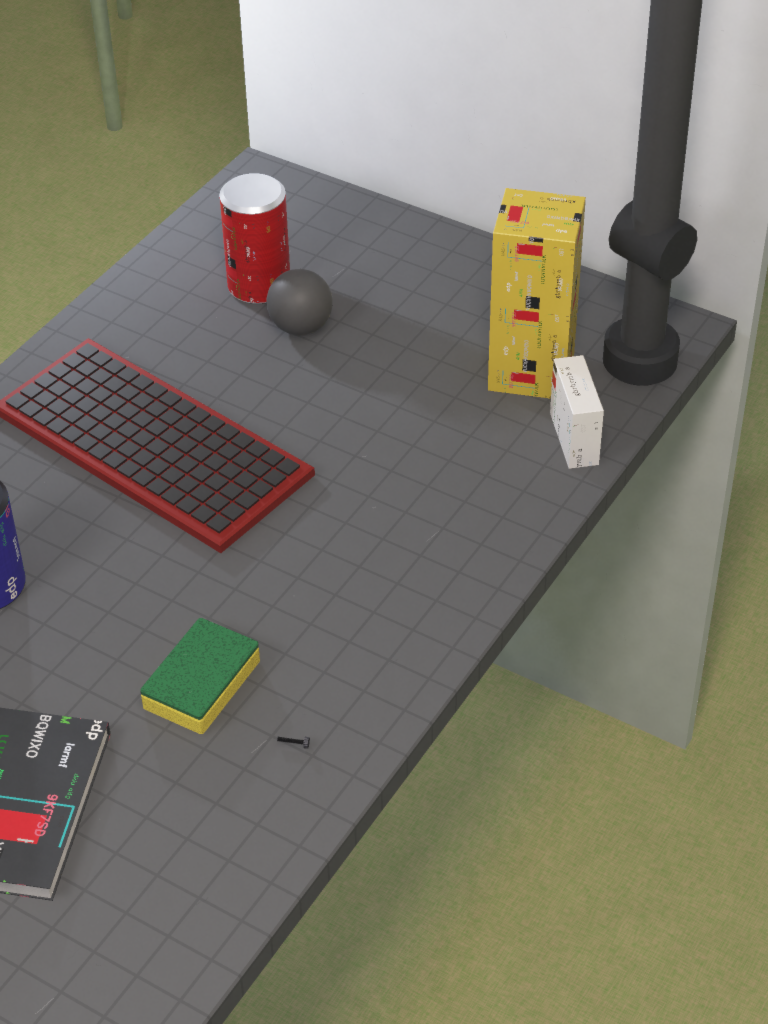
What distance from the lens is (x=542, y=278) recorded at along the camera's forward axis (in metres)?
1.795

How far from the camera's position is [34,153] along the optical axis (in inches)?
136.05

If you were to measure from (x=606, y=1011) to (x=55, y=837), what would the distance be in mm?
937

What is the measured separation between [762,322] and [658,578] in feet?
2.990

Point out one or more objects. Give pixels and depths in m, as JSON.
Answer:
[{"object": "can", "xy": [254, 235], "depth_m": 1.939}, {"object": "box", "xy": [534, 289], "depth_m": 1.806}]

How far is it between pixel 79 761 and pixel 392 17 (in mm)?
868

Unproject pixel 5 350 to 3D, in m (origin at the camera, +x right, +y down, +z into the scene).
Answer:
(-0.600, -0.256, 3.076)

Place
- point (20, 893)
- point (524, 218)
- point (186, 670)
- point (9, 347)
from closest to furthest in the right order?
point (20, 893)
point (186, 670)
point (524, 218)
point (9, 347)

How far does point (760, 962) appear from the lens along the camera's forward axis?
2277mm

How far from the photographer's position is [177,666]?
1.629 m

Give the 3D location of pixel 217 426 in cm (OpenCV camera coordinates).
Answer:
(-15.9, -8.2, 185.1)

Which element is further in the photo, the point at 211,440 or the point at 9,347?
the point at 9,347

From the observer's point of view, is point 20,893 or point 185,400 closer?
point 20,893

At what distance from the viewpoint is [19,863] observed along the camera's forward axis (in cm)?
150.2

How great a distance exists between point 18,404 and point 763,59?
77.5 centimetres

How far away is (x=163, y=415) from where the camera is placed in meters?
1.863

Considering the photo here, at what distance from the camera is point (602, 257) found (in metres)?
2.050

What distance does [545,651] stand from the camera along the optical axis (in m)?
2.528
